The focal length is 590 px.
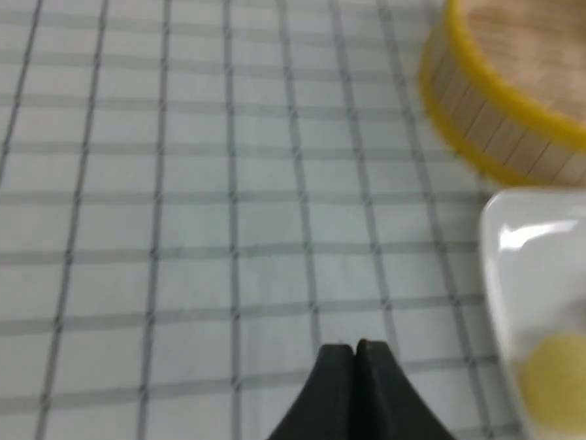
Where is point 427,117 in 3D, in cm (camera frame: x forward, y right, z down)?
(50.9, 11.7, -8.9)

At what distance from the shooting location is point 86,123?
44.3 cm

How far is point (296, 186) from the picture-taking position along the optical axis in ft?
1.444

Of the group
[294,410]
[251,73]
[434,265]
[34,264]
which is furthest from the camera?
[251,73]

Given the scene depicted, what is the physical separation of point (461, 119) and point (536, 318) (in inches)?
6.37

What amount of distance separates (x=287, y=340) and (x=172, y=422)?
8.2cm

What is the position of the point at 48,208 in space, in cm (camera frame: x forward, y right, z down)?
(39.3, -15.7, -0.7)

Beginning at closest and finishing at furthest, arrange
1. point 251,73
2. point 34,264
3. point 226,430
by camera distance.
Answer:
point 226,430
point 34,264
point 251,73

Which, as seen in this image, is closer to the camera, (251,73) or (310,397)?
(310,397)

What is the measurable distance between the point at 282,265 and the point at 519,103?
198 mm

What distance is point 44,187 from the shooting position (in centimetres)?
40.3

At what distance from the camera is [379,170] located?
46.4 cm

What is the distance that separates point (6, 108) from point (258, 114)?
18.1 centimetres

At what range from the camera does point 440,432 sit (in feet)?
0.267

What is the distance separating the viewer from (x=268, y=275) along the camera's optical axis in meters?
0.388

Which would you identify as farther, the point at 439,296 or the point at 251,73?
the point at 251,73

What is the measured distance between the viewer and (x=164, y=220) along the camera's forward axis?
0.402 meters

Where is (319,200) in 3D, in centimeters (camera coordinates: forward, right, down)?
(43.5, 2.0, -1.4)

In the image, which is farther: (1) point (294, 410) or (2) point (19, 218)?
(2) point (19, 218)

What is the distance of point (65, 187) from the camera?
0.406 m

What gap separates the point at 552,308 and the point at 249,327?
0.209 metres

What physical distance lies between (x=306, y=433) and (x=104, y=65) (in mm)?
455

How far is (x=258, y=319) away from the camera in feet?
1.206
